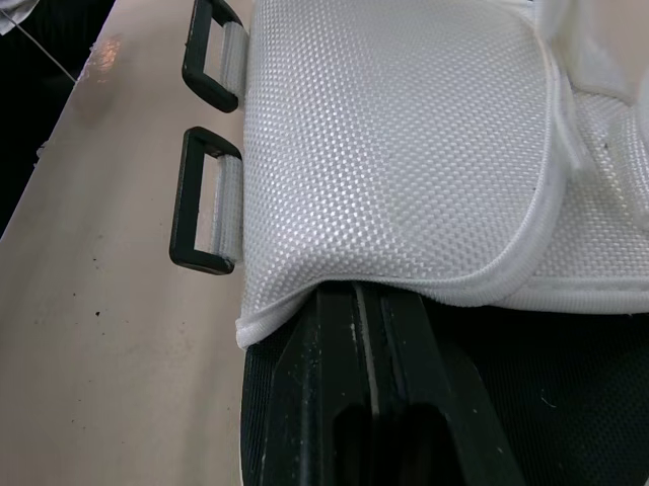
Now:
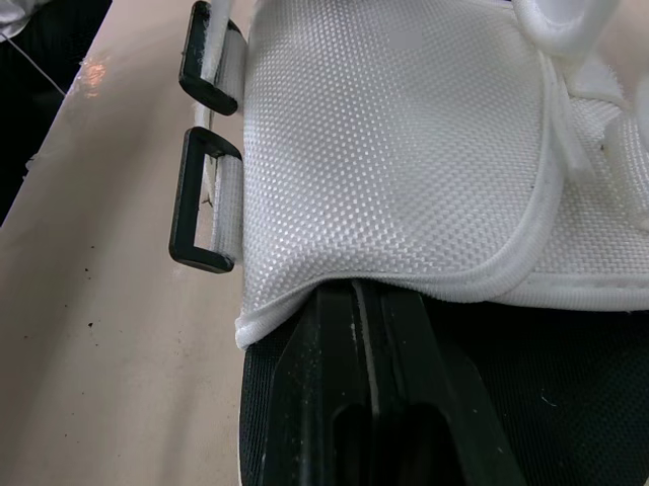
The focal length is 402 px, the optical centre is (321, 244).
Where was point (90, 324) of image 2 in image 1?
[97, 313]
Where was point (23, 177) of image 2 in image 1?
[34, 165]
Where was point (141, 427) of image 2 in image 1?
[145, 417]
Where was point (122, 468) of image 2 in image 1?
[126, 457]
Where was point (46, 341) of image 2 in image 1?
[54, 329]
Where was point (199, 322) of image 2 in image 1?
[204, 313]
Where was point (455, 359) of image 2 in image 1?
on the gripper
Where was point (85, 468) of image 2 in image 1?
[91, 455]
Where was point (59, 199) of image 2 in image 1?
[68, 187]
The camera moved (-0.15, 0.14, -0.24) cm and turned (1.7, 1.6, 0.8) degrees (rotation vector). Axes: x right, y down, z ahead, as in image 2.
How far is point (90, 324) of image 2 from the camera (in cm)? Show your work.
In image 1: (97, 313)
Lens distortion: small
With the camera's turn undone = (97, 313) rotated by (-1.7, -1.6, -0.8) degrees = (82, 330)
Disparity in x = 82 - 90 = -8 px, too small to triangulate
Depth ≈ 14.1 cm
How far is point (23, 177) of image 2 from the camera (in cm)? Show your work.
In image 1: (34, 165)
Lens distortion: small
With the camera's turn undone = (34, 165) rotated by (-1.7, -1.6, -0.8) degrees = (17, 180)
Disparity in x = 17 - 23 = -6 px, too small to triangulate
Depth ≈ 21.4 cm
